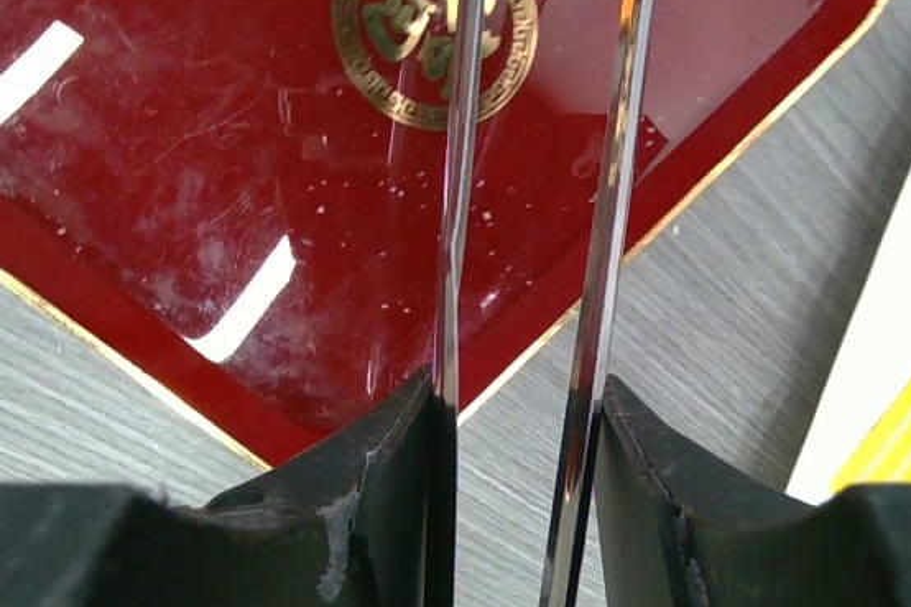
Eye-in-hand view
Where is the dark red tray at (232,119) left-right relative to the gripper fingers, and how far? 74 millimeters to the left
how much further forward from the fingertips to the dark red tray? 61 millimeters
